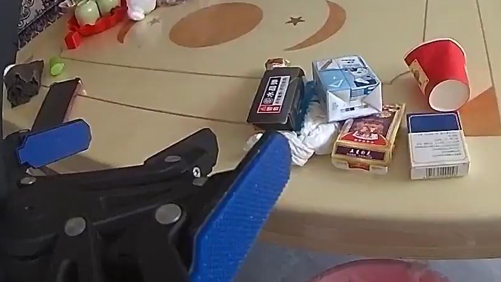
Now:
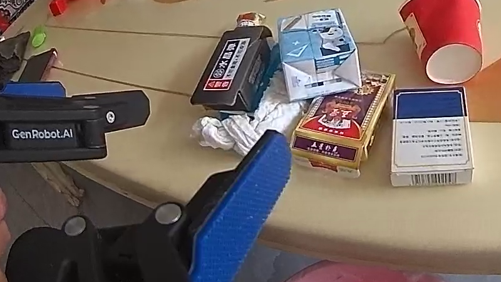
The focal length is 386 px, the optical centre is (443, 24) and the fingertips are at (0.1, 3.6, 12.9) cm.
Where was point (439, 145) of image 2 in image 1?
[444, 148]
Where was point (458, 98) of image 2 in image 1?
[454, 118]
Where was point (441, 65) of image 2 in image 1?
[440, 96]
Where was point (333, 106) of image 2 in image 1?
[362, 125]
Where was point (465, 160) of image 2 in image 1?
[464, 157]
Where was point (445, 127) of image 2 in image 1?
[447, 137]
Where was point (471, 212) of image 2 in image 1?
[470, 195]
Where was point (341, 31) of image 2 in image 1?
[366, 70]
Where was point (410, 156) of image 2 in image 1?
[424, 156]
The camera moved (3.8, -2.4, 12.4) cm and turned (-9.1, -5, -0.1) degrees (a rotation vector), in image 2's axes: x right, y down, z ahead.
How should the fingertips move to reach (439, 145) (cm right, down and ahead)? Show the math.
Same point in image 1: (444, 148)
Lens distortion: small
Without the rotation = (444, 148) rotated by (9.1, 5, 0.1) degrees = (477, 83)
Shift in y = 83 − 145 = -62 px
Pixels from centre = 83 − 24 = 59 px
Depth = (focal length × move down − pixels from centre × move ahead) ÷ shift = (386 × (-2.4) − 59 × 12.4) ÷ (-62) = (-926.4 − 731.6) ÷ (-62) = -1658 ÷ (-62) = 26.7 cm
Right of the camera ≈ -0.3 cm
Down from the camera ≈ 8.7 cm
From the fingertips = (right, down, depth) − fingertips = (-0.3, 8.7, 26.7) − (0.1, 3.6, 12.9) = (-0.4, 5.1, 13.8) cm
Between the fingers? no
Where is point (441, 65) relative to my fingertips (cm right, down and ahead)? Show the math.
Same point in image 1: (440, 96)
Lens distortion: small
Without the rotation = (440, 96) rotated by (9.1, 5, 0.1) degrees = (474, 34)
Shift in x = 474 − 441 = 33 px
Pixels from centre = 474 − 443 = 31 px
Depth = (focal length × move right − pixels from centre × move ahead) ÷ shift = (386 × 3.8 − 31 × 12.4) ÷ 33 = (1466.8 − 384.4) ÷ 33 = 1082.4 ÷ 33 = 32.8 cm
Right of the camera = (x − centre x) × depth ÷ focal length = (441 − 443) × 32.8 ÷ 386 = -0.2 cm
Down from the camera = (y − centre y) × depth ÷ focal length = (65 − 24) × 32.8 ÷ 386 = 3.5 cm
From the fingertips = (right, down, depth) − fingertips = (-0.2, 3.5, 32.8) − (0.1, 3.6, 12.9) = (-0.3, -0.1, 19.9) cm
Between the fingers? no
